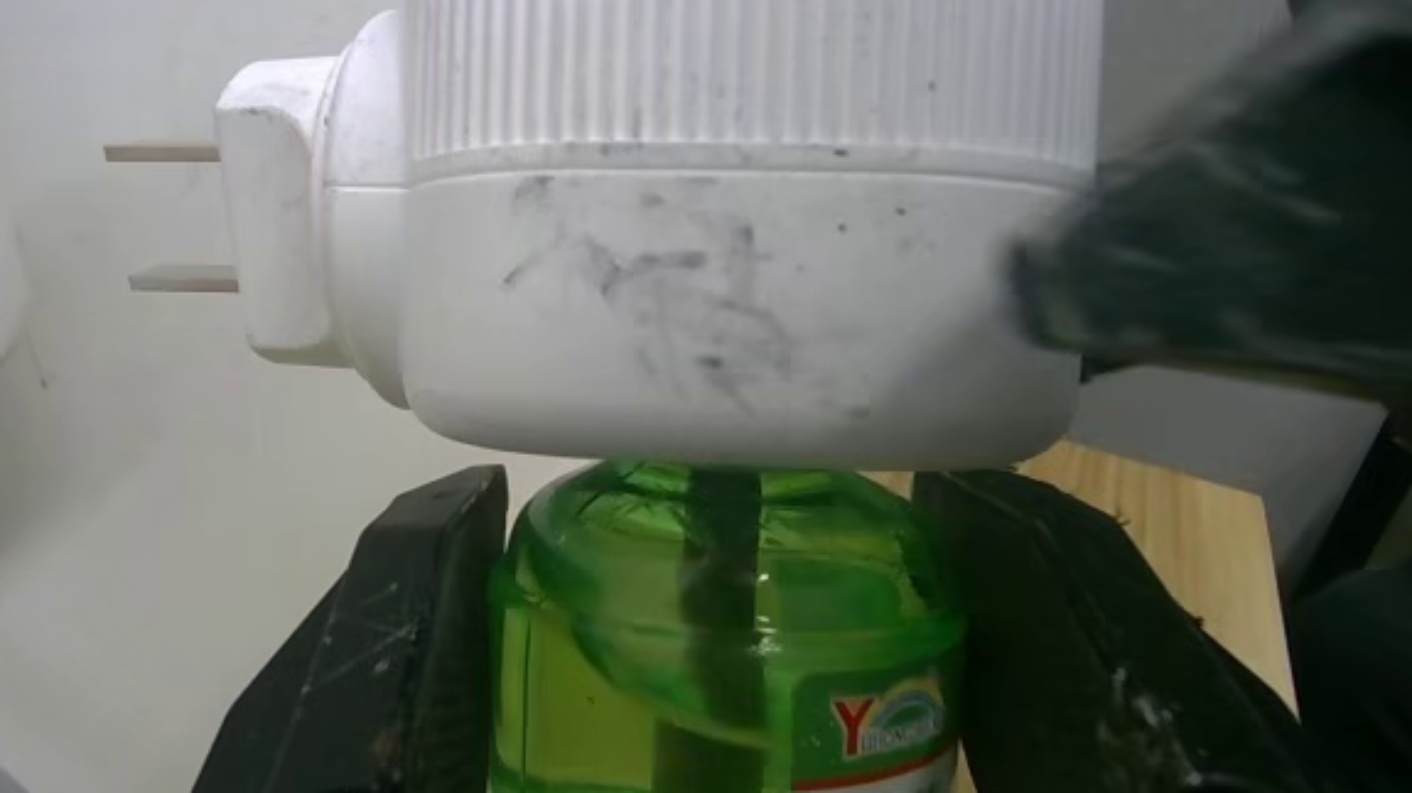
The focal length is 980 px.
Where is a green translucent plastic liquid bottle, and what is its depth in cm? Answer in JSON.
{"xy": [728, 644], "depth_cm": 6.9}
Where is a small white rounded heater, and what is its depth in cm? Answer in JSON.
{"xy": [696, 143], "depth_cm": 5.7}
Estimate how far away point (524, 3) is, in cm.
5.9
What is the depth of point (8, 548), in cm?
20.1
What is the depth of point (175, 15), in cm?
20.9
